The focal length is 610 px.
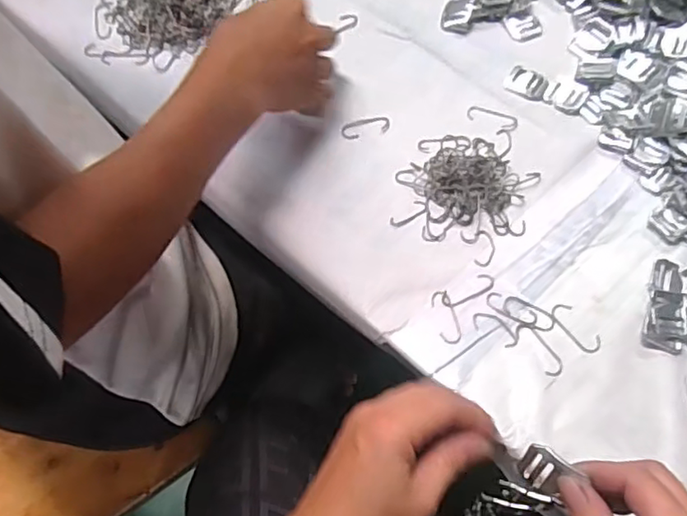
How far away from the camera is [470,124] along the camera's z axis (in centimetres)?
54.4

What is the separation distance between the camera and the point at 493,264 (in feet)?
1.545

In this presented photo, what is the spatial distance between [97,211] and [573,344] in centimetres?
32.7

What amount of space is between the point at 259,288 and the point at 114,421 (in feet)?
0.559

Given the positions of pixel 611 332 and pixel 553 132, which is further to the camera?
pixel 553 132

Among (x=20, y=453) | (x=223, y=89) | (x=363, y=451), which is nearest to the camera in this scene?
(x=363, y=451)

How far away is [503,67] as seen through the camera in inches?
22.55

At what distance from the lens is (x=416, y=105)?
1.835 feet

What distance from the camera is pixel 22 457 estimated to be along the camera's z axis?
59.9 centimetres

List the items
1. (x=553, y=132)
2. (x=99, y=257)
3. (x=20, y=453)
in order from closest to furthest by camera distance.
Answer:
(x=99, y=257) → (x=553, y=132) → (x=20, y=453)

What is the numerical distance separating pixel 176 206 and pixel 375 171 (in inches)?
7.51

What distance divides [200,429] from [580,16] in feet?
1.751

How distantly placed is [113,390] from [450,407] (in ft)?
0.933

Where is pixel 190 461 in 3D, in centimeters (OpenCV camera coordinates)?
(-14.5, 19.5, 57.2)

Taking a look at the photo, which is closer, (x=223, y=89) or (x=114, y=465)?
(x=223, y=89)

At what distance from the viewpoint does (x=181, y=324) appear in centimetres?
51.1

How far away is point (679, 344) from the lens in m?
0.423

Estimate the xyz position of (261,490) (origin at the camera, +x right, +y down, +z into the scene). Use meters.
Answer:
(-0.066, 0.188, 0.475)

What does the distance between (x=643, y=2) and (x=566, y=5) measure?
72 mm

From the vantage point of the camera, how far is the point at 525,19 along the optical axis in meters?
0.611

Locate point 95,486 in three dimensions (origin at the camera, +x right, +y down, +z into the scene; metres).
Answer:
(-0.235, 0.219, 0.574)

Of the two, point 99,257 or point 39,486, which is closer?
point 99,257

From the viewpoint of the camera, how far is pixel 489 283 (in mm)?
464
